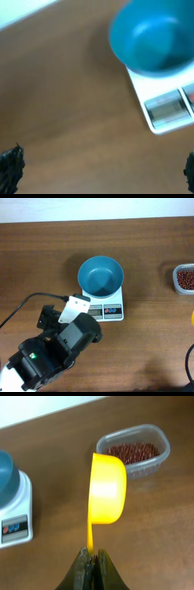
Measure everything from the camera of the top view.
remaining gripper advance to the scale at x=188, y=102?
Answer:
20.4 centimetres
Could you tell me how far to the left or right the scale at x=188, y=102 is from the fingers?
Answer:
14.4 centimetres right
